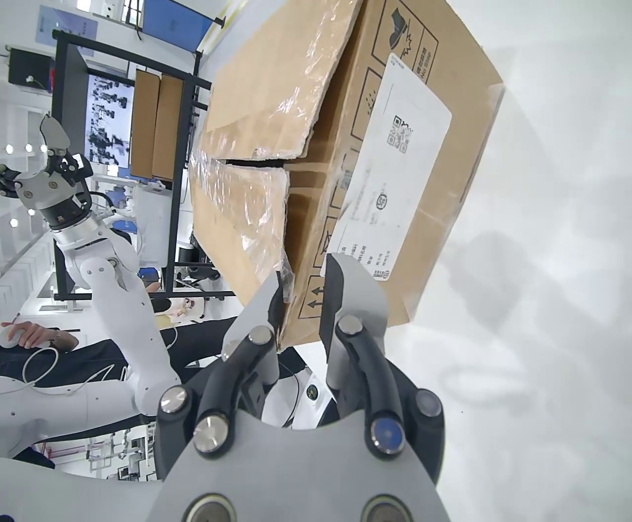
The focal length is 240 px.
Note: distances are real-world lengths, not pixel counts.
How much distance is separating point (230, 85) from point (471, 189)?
0.26 meters

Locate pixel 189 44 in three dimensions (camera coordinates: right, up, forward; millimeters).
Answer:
(-1472, 2509, 2671)

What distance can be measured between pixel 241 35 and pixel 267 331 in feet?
9.21

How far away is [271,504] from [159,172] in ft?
2.91

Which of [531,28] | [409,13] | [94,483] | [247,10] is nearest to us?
[409,13]

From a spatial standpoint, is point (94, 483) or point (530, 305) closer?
point (530, 305)

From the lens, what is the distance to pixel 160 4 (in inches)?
81.49

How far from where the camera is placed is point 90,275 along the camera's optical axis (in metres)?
0.39

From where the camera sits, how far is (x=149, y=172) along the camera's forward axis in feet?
2.39

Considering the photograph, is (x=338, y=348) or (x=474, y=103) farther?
(x=474, y=103)

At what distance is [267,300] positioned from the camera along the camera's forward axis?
10.0 centimetres

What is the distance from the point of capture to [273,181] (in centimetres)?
14.1

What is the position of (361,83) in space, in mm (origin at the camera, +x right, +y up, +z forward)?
(25, 90, 122)

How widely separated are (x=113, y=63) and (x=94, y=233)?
3.49m

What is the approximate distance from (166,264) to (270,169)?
853 millimetres

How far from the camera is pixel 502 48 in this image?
0.19 m

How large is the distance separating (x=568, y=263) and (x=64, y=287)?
43.67 inches

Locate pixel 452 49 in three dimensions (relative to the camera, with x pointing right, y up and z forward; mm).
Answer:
(90, 133, 145)

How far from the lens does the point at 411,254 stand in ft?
0.69

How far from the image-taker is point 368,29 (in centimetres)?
11.2

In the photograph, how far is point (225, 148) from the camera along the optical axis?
0.714 ft

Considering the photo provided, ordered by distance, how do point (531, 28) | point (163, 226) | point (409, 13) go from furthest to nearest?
point (163, 226) > point (531, 28) > point (409, 13)

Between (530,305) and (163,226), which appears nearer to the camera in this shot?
(530,305)
